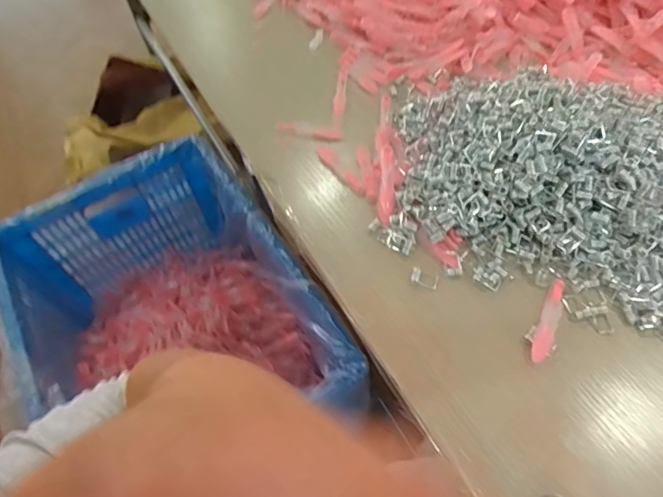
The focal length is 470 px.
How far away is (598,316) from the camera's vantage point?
0.386 metres

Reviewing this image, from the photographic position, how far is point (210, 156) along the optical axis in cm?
101.3

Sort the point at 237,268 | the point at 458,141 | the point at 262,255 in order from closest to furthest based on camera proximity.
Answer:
the point at 458,141
the point at 262,255
the point at 237,268

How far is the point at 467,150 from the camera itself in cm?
45.1

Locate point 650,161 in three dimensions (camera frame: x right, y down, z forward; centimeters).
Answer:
(28.3, -7.7, 42.0)

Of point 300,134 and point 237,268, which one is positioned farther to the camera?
point 237,268

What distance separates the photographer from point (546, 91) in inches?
17.74

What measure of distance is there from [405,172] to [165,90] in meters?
1.319

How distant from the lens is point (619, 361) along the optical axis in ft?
1.202

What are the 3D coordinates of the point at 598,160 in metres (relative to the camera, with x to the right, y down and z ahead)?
(0.232, -0.076, 0.411)

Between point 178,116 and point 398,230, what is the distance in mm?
1223

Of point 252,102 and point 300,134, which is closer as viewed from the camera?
point 300,134

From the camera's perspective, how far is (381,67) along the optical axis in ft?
1.924

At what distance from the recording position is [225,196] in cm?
95.6

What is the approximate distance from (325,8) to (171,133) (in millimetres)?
943

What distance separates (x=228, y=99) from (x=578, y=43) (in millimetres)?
793

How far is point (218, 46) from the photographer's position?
3.613 ft

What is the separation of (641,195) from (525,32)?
1.008 ft

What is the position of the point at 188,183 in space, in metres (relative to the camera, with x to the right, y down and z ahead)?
(-0.340, -0.156, 1.119)

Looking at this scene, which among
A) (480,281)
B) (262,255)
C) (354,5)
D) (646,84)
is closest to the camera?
(480,281)

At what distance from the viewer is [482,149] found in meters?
0.442

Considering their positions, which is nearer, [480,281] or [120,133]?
[480,281]
